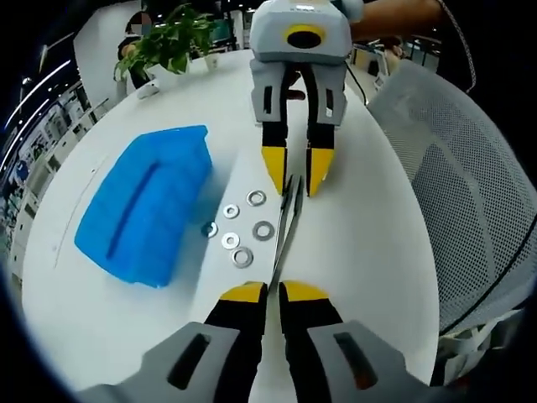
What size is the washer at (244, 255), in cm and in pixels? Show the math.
Real size ~ 1.9 cm
Edge pixels: (232, 262), (252, 252)
Size in pixels = sqrt((252 - 232)**2 + (262 - 252)**2) = 22 px
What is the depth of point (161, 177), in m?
0.200
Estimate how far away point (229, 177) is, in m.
0.195
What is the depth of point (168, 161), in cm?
20.9
